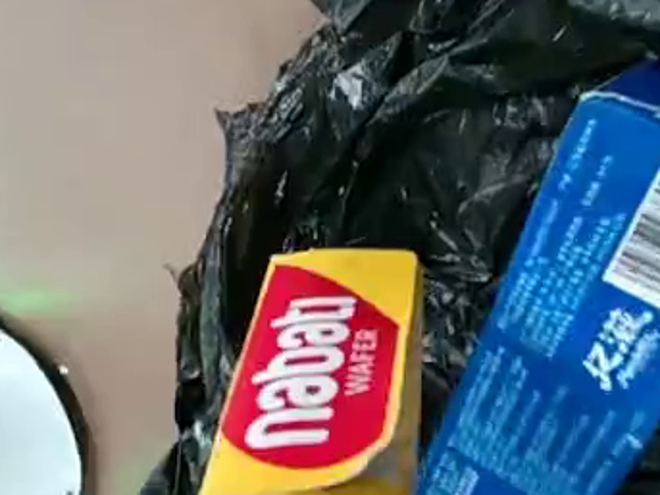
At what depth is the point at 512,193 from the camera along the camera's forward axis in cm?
25.4

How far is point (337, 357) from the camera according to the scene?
0.399ft

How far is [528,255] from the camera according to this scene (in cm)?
19.0

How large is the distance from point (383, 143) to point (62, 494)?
1.199 ft

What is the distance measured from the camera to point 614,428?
0.189 metres

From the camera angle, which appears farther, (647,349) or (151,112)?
(151,112)

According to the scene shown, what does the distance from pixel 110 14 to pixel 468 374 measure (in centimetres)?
26.5

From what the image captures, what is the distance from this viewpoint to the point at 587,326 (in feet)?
0.606

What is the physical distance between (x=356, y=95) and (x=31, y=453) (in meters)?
0.354

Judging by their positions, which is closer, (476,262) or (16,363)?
(476,262)

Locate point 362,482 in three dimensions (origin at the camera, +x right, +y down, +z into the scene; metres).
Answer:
(0.005, 0.032, 0.100)

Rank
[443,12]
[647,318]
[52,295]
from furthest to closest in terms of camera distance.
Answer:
[52,295]
[443,12]
[647,318]

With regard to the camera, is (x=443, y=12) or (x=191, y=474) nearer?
(x=443, y=12)

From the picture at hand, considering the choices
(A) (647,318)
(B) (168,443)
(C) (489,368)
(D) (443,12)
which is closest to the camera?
(A) (647,318)

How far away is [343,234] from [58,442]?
30.3 centimetres

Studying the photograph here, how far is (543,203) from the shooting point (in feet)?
0.604

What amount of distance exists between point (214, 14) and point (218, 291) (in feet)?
0.409

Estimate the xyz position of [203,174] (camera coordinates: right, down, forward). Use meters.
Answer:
(-0.060, -0.034, 0.366)

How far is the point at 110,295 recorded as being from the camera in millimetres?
450

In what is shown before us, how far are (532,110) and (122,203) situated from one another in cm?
25.1

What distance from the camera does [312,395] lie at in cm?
11.4

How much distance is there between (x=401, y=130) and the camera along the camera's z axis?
0.270 meters

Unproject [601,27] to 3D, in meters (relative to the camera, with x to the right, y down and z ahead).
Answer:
(0.069, -0.055, 0.193)
